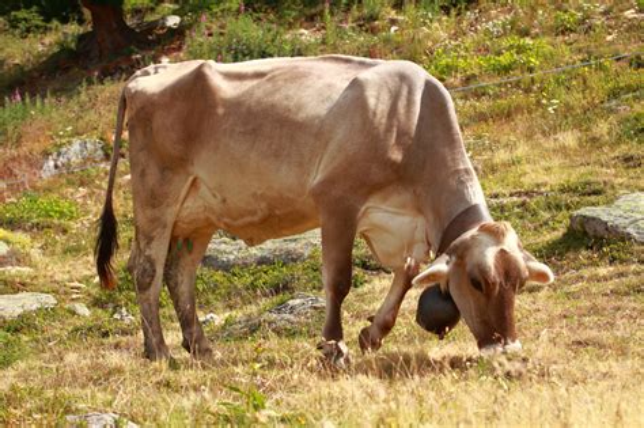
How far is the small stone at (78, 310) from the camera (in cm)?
1451.6
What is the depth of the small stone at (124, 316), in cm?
1420.7
